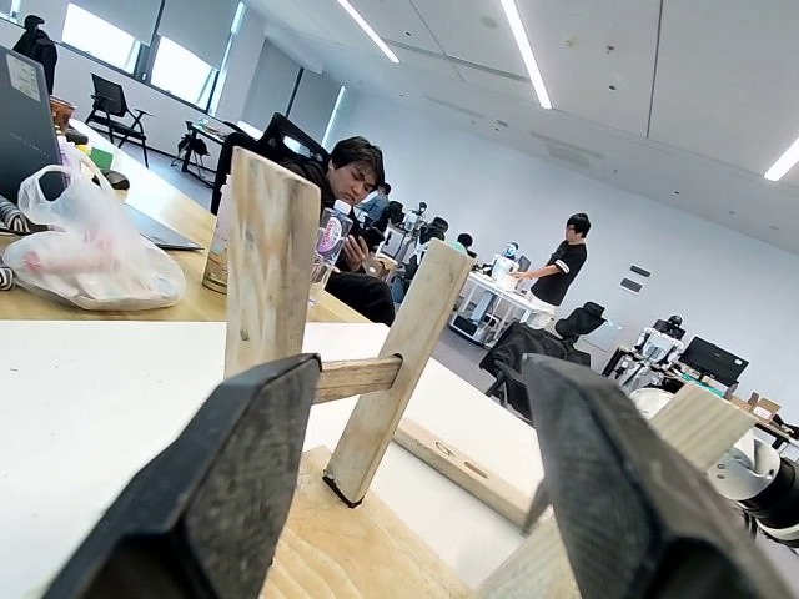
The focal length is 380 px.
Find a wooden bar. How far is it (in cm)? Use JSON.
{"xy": [276, 205], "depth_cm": 14.0}
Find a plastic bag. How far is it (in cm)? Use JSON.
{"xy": [93, 261], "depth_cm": 43.1}
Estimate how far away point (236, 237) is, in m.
0.152
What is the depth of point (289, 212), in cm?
14.0
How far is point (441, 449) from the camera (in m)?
0.432
